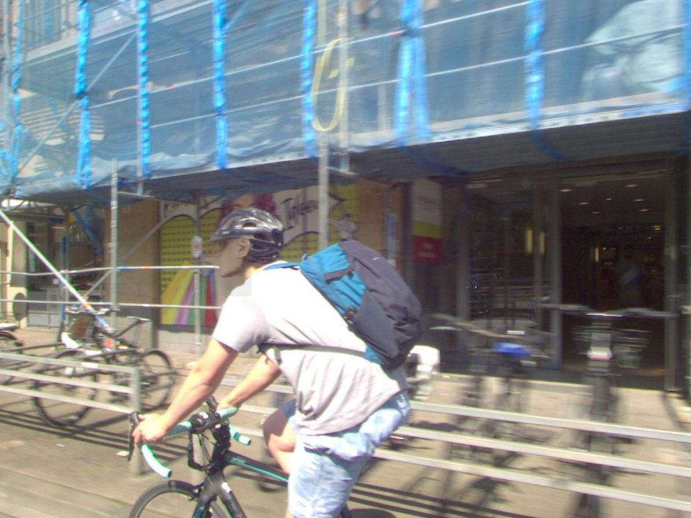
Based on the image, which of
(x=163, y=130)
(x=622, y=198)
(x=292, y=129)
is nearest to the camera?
(x=292, y=129)

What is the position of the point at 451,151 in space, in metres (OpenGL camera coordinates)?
(1.03, 1.03, -6.07)

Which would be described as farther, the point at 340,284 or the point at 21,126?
the point at 21,126

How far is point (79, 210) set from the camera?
34.4 ft

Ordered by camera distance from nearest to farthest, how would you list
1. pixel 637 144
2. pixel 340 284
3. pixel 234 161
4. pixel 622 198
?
pixel 340 284
pixel 637 144
pixel 234 161
pixel 622 198

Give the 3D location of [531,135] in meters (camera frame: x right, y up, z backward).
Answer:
(1.66, 1.06, -5.55)

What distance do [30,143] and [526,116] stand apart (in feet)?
24.7

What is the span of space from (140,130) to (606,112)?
550 centimetres

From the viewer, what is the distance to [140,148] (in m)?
7.70

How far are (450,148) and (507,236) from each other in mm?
8025

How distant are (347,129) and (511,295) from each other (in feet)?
27.3

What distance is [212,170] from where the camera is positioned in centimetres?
716

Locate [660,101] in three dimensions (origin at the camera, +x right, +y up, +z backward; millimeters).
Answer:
(2481, 1197, -4985)

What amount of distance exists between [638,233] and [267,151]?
554 inches

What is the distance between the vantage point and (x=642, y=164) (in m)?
7.92

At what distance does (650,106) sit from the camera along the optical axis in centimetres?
496

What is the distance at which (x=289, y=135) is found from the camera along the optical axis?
6525mm

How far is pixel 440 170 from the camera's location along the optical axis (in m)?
6.73

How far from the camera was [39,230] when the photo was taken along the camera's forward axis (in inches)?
588

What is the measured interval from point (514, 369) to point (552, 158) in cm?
314

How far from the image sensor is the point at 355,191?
8588mm

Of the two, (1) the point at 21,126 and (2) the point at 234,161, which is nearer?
(2) the point at 234,161

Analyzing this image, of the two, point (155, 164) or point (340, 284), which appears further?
point (155, 164)
